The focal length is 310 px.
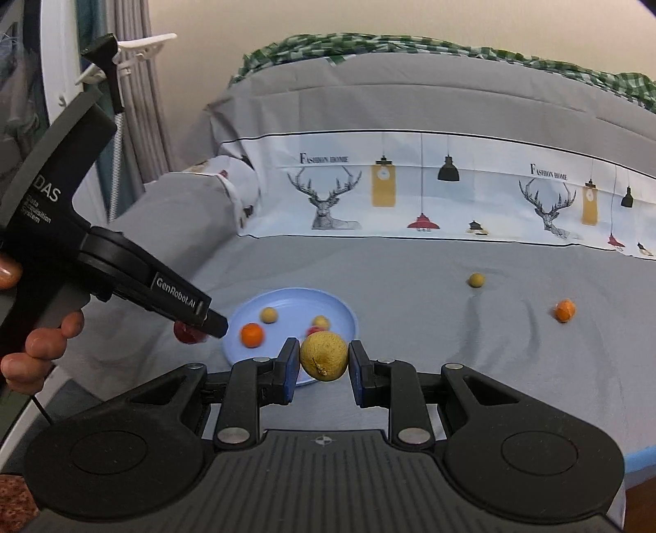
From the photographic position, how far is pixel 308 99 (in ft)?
2.317

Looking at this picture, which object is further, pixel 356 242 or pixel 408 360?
pixel 356 242

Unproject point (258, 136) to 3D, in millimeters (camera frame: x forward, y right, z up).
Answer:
(753, -176, 373)

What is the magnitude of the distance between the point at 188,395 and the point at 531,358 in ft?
1.498

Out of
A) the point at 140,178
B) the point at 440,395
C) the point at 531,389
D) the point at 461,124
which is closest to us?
the point at 440,395

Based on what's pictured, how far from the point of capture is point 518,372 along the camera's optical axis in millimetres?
351

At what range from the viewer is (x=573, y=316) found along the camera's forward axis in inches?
16.17

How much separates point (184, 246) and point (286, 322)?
9.24 inches

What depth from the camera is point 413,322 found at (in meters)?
0.464

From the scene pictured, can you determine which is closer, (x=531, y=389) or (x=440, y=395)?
(x=440, y=395)

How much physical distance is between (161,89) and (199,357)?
3.545ft

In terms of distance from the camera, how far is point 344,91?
68.0 cm

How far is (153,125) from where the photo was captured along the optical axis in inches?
36.40

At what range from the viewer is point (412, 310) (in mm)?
488

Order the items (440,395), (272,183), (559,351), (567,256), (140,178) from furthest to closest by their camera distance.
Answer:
(140,178) → (272,183) → (567,256) → (559,351) → (440,395)

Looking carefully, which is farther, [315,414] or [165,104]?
[165,104]

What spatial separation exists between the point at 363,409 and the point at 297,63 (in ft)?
2.702

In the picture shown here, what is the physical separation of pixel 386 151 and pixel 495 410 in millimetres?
746

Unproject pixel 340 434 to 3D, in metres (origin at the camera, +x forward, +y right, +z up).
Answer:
(0.059, 0.003, -0.034)

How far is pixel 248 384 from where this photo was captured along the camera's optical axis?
0.082 meters

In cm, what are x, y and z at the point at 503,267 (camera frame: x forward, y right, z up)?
(55.4, 36.7, 1.6)

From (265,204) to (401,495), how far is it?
0.812m

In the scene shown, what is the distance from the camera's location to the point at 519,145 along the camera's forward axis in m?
0.621
